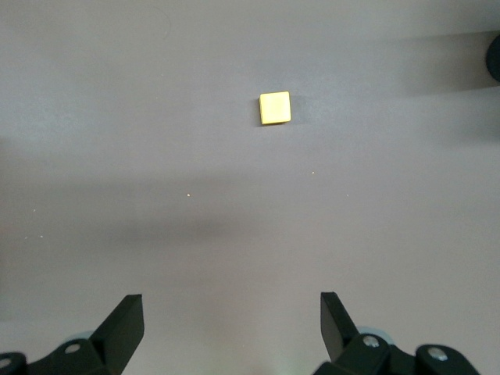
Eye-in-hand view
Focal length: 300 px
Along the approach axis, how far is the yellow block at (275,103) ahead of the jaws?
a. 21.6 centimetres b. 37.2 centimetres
b.
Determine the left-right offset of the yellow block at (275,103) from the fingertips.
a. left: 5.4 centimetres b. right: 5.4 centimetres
b.
